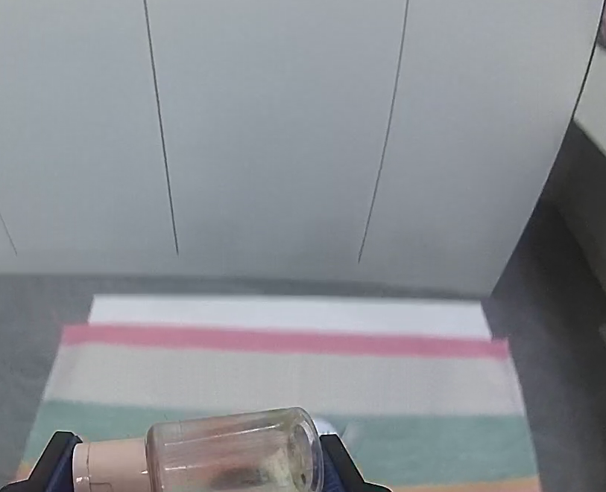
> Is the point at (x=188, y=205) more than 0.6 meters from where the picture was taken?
Yep.
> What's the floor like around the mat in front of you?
Plain and dark grey.
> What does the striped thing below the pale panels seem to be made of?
Woven fabric.
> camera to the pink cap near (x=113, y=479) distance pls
~0.094 meters.
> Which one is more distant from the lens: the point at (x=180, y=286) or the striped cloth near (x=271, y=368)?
The point at (x=180, y=286).
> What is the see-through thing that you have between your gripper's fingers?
It's a clear bottle or jar with a pale pinkish cap, lying on its side.
